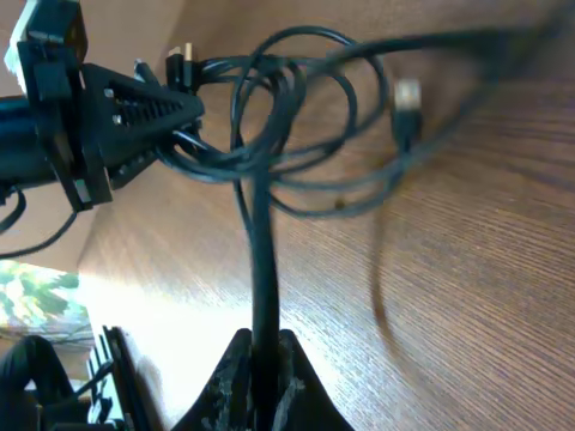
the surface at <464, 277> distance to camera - 20.4 centimetres.
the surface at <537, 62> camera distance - 20.9 centimetres.
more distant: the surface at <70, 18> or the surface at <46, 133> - The surface at <70, 18>.
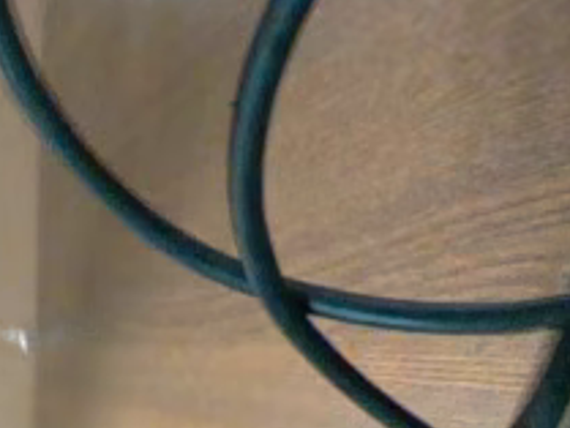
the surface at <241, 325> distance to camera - 45.6 centimetres.
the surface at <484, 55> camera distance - 29.4 centimetres.
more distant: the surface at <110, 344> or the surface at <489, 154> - The surface at <110, 344>.
